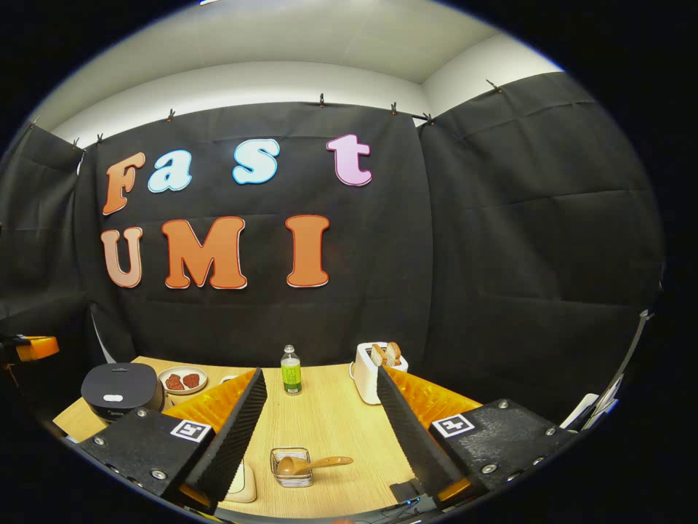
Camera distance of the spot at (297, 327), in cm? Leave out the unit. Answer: 91.1
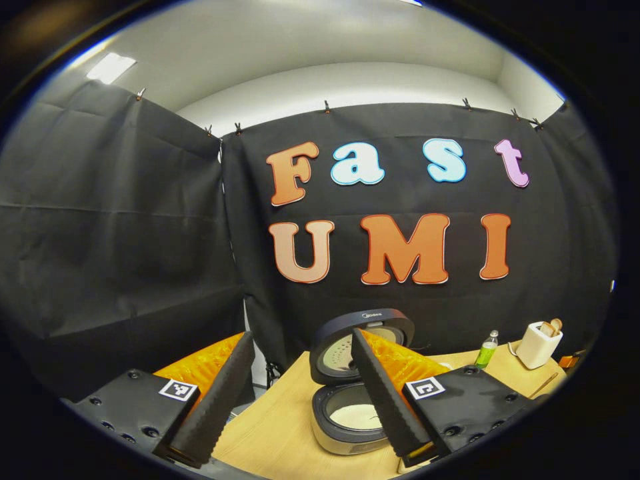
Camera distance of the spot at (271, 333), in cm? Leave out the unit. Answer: 110.3
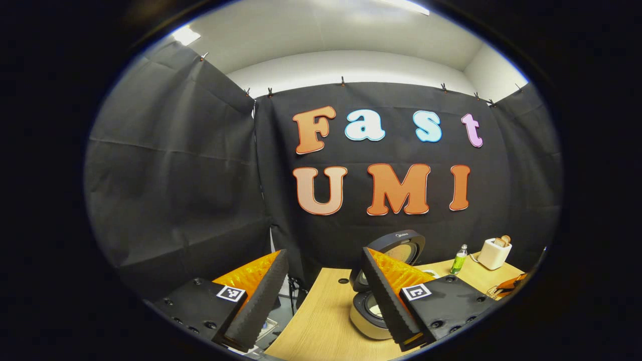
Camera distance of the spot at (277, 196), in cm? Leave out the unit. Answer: 102.9
